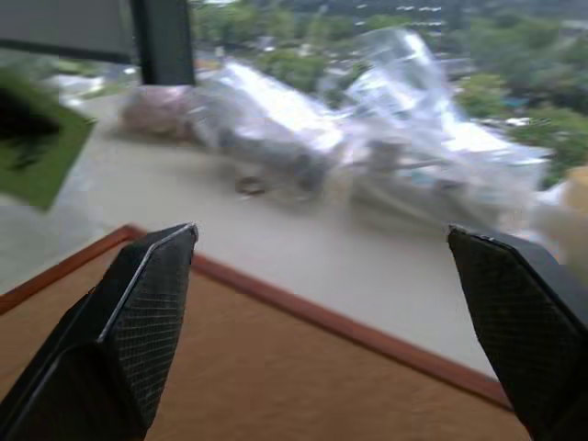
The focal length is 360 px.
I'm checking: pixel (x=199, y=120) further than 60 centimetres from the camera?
No.
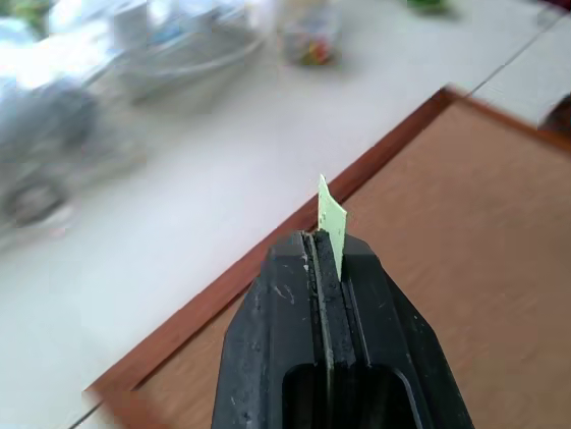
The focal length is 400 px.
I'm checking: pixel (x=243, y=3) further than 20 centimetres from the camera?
Yes.
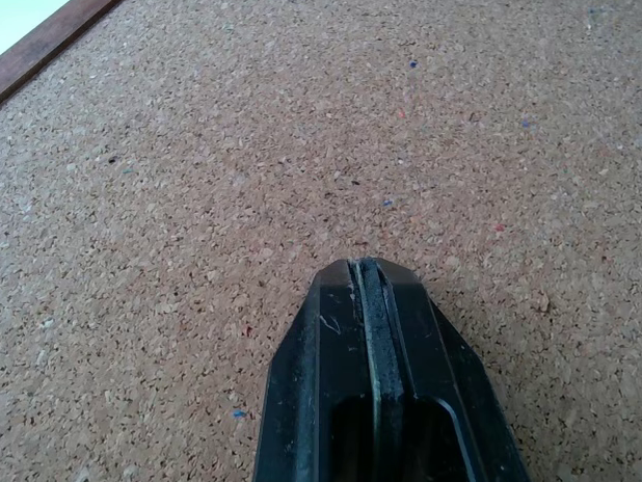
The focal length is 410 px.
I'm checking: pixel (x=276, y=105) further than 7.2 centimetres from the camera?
Yes.
